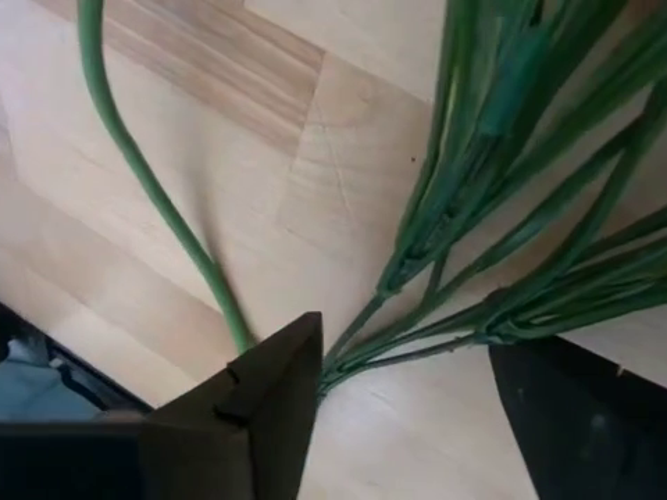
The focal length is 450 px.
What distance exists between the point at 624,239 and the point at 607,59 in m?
0.033

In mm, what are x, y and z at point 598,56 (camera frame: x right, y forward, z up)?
(44, 71, 32)

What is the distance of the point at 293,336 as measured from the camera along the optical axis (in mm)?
89

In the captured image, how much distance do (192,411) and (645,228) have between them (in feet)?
0.273

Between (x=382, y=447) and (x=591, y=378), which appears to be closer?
(x=591, y=378)

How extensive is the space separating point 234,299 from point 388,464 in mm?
64

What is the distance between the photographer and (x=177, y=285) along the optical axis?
12.6cm

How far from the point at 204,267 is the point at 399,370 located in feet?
0.185

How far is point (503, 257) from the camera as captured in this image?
0.299ft

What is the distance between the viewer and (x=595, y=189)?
0.262 ft

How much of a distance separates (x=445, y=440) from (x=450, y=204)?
0.062 meters

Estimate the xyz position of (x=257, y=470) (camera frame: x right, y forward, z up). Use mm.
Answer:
(-10, 62, -31)

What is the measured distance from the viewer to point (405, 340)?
109mm

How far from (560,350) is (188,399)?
63mm

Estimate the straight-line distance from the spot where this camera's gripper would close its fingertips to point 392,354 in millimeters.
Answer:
12

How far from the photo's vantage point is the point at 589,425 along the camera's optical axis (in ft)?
0.206

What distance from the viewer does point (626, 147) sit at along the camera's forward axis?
74 mm

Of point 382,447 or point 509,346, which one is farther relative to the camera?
point 382,447

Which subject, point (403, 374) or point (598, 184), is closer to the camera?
point (598, 184)

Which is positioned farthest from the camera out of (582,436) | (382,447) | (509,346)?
(382,447)

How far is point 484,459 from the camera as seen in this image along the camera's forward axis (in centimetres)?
10.9

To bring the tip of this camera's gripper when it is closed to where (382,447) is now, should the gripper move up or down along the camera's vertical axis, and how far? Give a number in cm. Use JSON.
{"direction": "down", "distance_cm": 3.7}

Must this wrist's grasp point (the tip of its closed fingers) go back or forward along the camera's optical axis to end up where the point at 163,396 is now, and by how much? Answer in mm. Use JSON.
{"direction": "forward", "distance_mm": 50}

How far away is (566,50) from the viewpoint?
7.1cm

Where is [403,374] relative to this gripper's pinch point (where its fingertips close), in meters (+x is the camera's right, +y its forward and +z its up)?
(0.001, 0.007, -0.014)

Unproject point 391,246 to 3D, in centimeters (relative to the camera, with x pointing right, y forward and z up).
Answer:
(1.2, 9.4, 0.1)

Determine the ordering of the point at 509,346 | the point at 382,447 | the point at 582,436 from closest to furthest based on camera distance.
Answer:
the point at 582,436 < the point at 509,346 < the point at 382,447
